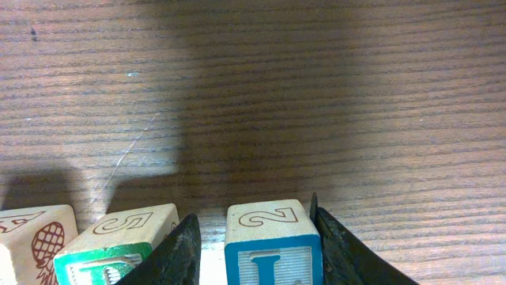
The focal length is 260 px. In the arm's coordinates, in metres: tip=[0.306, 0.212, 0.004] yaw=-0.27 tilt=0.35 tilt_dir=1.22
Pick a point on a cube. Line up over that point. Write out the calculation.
Cube: at (273, 245)
Spot straight below the gripper: (249, 235)
Gap right in the picture ≈ 0.006 m
Gap up in the picture ≈ 0.006 m, after correcting for the viewing angle (in raw pixels, the point is below the landing spot)
Picture right, in the arm's axes = (cos(yaw), sin(yaw)) = (cos(-0.27), sin(-0.27)) = (0.964, -0.267)
Picture up, in the arm's axes = (-sin(yaw), cos(yaw)) = (0.267, 0.964)
Move = gap right * picture right + gap up * picture up = 0.006 * (0.964, -0.267) + 0.006 * (0.267, 0.964) = (0.007, 0.004) m
Goal = tip + move = (0.306, 0.212) + (0.007, 0.004) = (0.313, 0.216) m
Distance to move = sqrt(0.007^2 + 0.004^2) = 0.008 m
Lined up before moving (within 0.02 m)? 0.008 < 0.02, so yes
